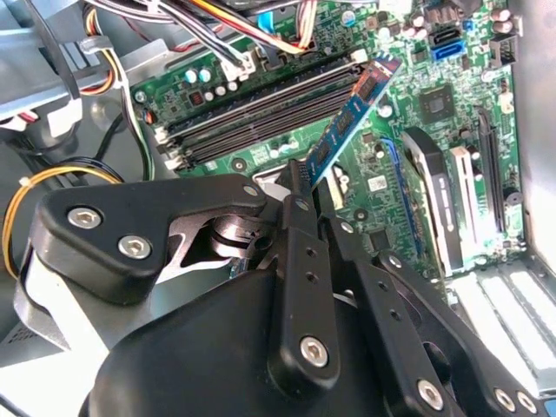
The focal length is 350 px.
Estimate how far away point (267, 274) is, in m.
0.089
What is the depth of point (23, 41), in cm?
17.0
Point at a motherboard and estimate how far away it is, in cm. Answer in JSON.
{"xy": [426, 178], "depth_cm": 18.7}
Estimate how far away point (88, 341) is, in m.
0.068
